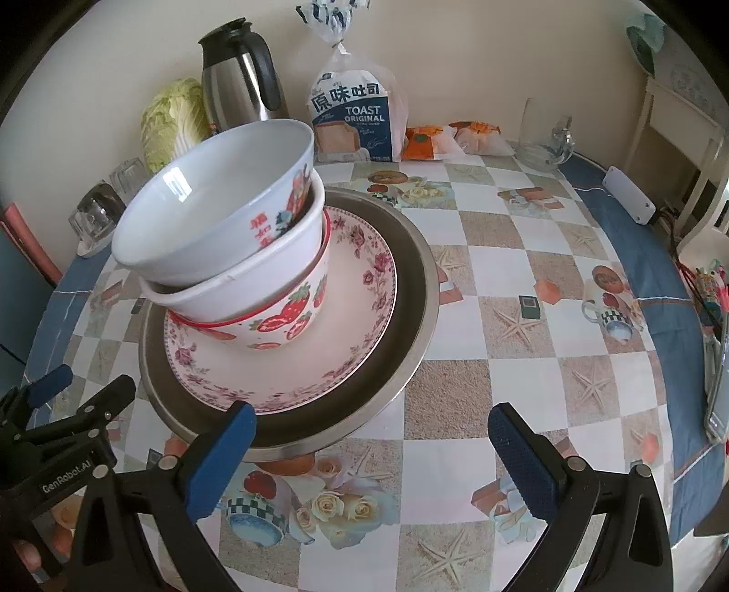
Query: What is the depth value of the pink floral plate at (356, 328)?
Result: The depth is 18.7 cm.
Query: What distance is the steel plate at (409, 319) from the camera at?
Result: It's 16.2 cm away.
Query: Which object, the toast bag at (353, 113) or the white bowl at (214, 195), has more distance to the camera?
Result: the toast bag
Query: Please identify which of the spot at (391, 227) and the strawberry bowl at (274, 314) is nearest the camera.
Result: I'd say the strawberry bowl at (274, 314).
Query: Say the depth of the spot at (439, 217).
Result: Close to 28.9 cm.
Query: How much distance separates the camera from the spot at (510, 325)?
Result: Roughly 21.7 cm from the viewpoint.
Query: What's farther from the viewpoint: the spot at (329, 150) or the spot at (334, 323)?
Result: The spot at (329, 150), I'd say.
